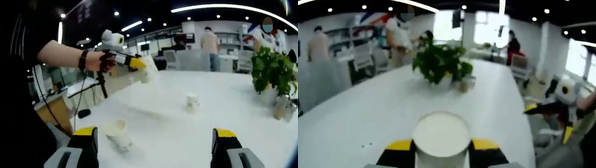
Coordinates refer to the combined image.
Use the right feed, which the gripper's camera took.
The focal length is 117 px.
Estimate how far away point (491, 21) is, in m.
4.00
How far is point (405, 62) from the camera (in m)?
1.35
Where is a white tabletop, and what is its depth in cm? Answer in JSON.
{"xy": [350, 130], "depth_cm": 37.8}
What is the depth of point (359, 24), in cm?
345.3
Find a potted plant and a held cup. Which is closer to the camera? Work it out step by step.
Potted plant: pixel (441, 64), depth ≈ 60.5 cm
Held cup: pixel (440, 146), depth ≈ 9.0 cm
Comparison: 9.0 < 60.5
Closer to the camera: held cup
